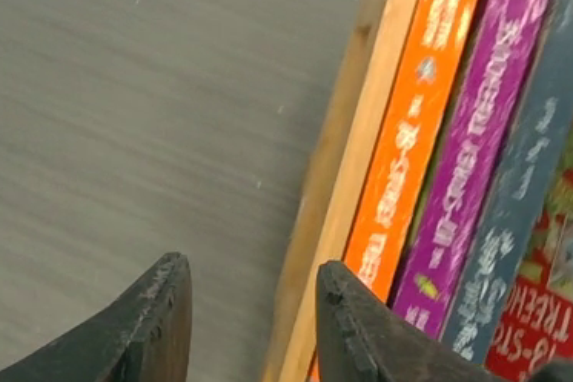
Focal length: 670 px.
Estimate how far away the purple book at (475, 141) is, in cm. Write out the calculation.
Real size ≈ 2.4 cm
Edge pixels: (443, 131), (499, 149)
Size in the image = sqrt((499 - 443)^2 + (149 - 131)^2) = 59 px
Distance from the camera = focal length * real size / size in the image = 670 * 2.4 / 59 = 27.3 cm
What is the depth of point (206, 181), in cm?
47.5
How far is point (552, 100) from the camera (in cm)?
26.5
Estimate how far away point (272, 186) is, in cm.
48.2
